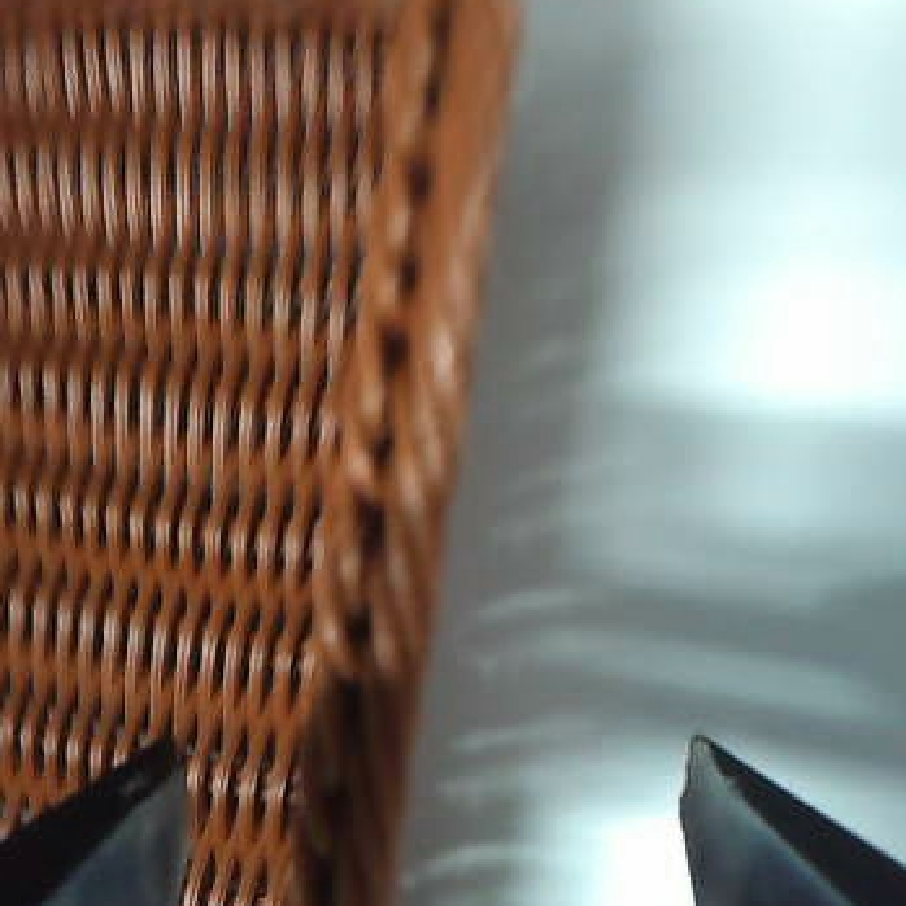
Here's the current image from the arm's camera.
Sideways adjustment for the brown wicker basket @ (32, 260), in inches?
3.1 inches left.
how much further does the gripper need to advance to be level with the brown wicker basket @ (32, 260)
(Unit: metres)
0.131 metres.
